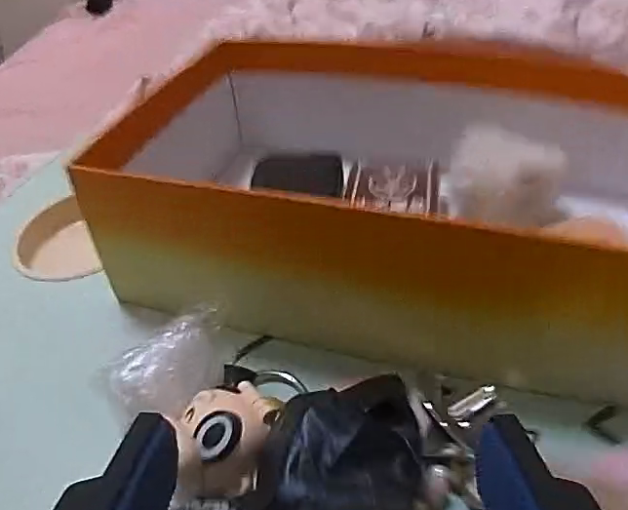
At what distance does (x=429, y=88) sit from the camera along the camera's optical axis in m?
0.26

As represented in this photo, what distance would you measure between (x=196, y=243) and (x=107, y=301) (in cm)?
7.4

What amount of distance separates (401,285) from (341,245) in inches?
0.81

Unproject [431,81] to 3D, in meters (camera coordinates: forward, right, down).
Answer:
(0.257, 0.052, -0.078)

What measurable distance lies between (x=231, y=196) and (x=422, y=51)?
12.8 centimetres

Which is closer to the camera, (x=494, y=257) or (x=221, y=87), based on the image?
(x=494, y=257)

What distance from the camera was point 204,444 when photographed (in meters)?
0.15

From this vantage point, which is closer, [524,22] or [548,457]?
[548,457]

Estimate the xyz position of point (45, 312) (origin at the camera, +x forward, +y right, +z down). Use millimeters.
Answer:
(242, -117, 24)

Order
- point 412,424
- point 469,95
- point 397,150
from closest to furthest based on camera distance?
1. point 412,424
2. point 469,95
3. point 397,150

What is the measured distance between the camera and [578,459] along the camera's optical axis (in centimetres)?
16.5

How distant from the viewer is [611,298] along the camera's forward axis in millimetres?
146

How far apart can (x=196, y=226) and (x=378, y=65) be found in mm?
126

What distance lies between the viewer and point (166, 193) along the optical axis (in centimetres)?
18.4

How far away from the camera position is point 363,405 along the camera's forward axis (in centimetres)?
13.4

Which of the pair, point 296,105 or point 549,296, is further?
point 296,105

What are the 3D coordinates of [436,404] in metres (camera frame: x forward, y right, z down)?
(0.183, 0.039, 0.047)

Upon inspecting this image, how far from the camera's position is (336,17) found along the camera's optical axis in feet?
2.25

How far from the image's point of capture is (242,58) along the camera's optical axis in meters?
0.28

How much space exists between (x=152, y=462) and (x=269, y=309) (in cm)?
10.7

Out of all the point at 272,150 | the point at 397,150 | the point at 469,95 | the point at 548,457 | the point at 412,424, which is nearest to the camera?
the point at 412,424

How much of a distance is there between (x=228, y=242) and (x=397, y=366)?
0.228 ft

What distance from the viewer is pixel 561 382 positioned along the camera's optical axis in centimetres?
17.5
